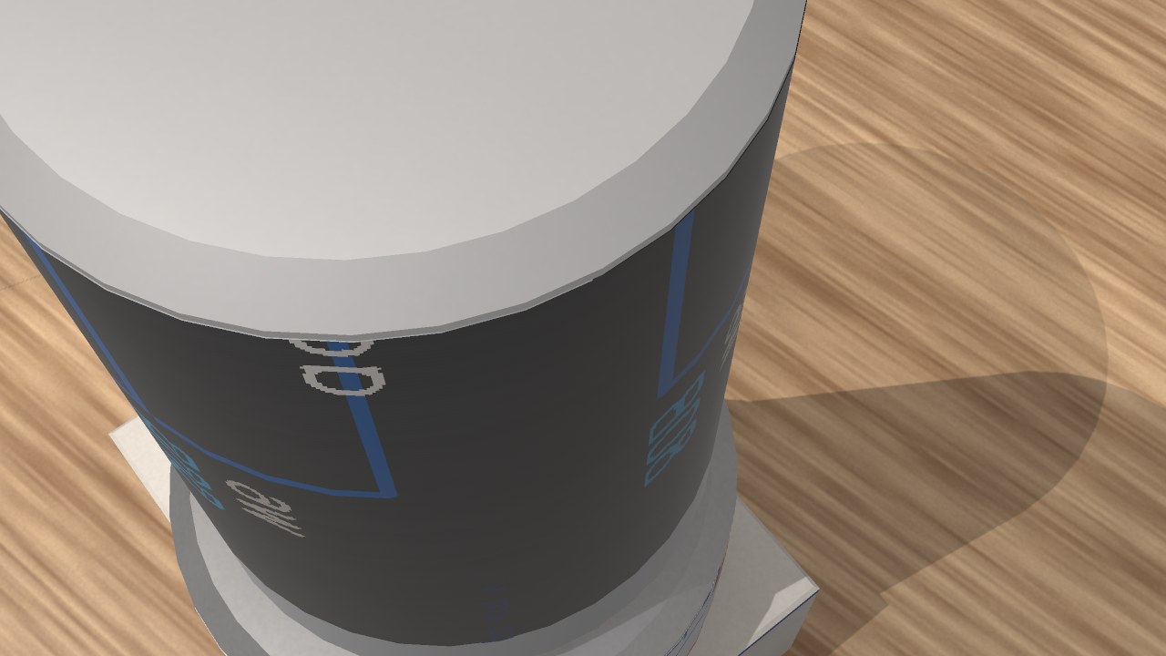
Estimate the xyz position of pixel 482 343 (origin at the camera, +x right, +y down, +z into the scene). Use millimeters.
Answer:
(-8, 1, 111)

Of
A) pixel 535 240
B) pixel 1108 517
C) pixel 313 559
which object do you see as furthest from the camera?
pixel 1108 517

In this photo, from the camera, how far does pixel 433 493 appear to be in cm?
13.7

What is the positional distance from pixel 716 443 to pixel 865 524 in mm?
97

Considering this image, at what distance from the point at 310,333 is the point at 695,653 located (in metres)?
0.15

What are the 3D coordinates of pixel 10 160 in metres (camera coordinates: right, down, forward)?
(-0.043, -0.013, 0.110)

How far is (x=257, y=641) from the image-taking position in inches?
8.01

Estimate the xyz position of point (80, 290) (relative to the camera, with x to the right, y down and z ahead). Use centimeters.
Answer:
(-3.9, -0.3, 11.4)

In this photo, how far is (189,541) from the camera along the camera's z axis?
211 millimetres

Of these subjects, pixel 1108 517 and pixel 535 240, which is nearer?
pixel 535 240

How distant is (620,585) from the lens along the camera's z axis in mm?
189

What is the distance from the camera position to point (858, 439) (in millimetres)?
312

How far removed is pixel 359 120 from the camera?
0.11m

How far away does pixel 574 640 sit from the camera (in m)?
0.20

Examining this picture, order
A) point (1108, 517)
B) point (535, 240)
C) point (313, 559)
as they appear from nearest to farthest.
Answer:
point (535, 240) → point (313, 559) → point (1108, 517)

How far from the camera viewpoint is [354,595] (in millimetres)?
169

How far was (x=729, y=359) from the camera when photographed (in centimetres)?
16.5

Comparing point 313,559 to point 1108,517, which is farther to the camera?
point 1108,517

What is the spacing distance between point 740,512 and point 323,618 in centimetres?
8.7

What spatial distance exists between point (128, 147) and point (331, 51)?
0.66 inches

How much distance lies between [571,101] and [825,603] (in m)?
0.20

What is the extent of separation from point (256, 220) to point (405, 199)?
0.036 ft

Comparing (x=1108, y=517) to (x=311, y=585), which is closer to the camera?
(x=311, y=585)
